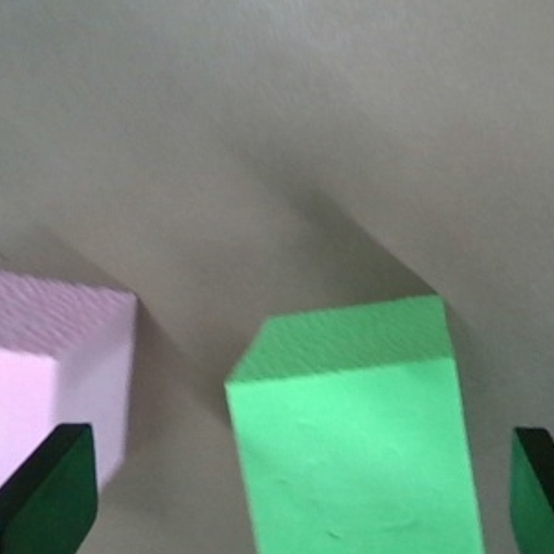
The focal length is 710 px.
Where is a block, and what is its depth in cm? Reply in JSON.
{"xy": [343, 397], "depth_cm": 16.9}
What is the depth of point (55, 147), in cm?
24.1
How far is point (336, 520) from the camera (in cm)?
18.1
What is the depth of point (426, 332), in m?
0.198
